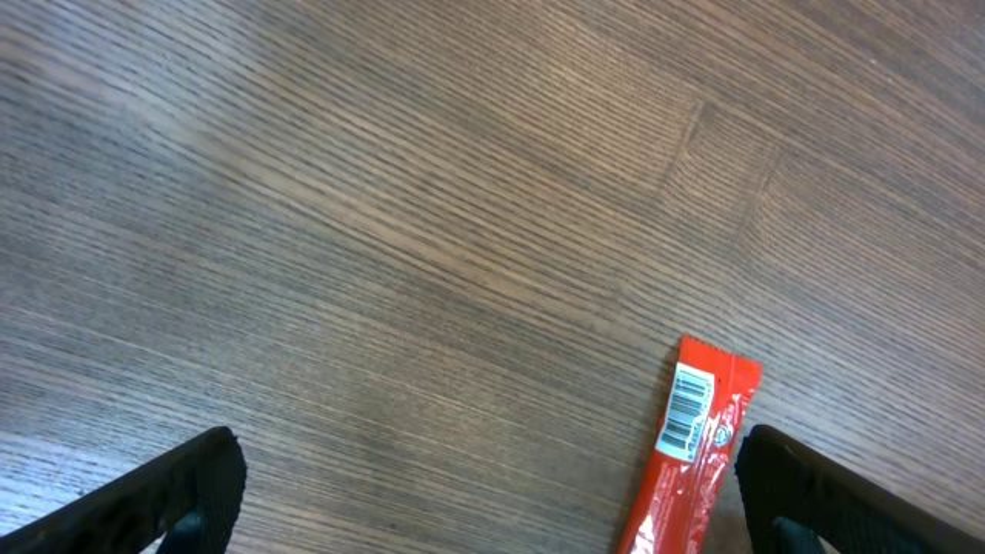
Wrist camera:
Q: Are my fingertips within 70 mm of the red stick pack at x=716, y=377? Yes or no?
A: No.
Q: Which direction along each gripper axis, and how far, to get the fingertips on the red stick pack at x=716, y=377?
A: Right: 82 mm, down: 41 mm, forward: 78 mm.
